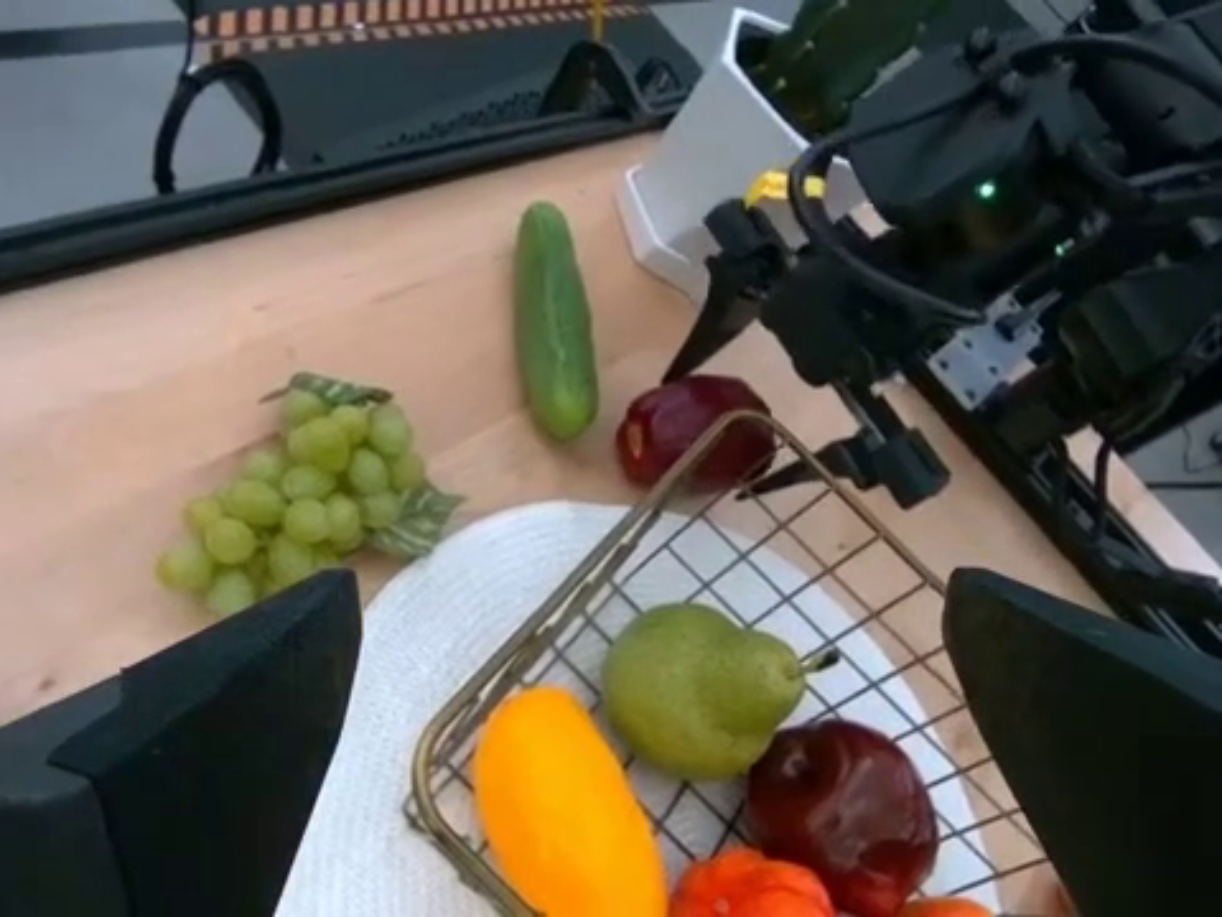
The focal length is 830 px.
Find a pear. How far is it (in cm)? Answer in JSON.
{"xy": [696, 689], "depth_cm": 34.4}
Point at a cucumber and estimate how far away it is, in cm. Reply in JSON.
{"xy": [556, 322], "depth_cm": 46.0}
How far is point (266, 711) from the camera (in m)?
0.08
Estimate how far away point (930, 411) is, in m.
0.64
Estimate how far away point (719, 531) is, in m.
0.47
